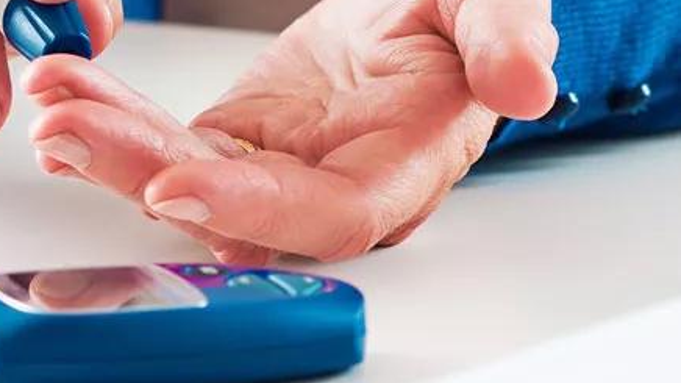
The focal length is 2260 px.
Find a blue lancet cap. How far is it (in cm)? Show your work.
Location: (46, 28)
Endpoints: (5, 16), (91, 41)
Size in pixels = √((91 − 5)² + (41 − 16)²) = 90 px
True size ≈ 2.1 cm
Distance from the camera = focal length × true size ÷ size in pixels = 2260 × 2.1 ÷ 90 = 52.7 cm
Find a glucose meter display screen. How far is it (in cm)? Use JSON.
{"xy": [97, 289], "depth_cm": 46.2}
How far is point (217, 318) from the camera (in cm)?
45.1
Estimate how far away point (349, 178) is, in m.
0.55
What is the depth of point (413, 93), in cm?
57.4
